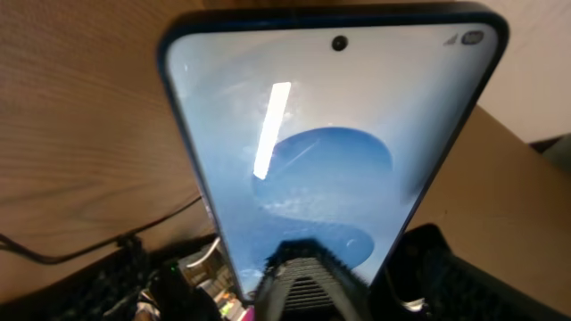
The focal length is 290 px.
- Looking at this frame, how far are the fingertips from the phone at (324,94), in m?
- 0.057 m
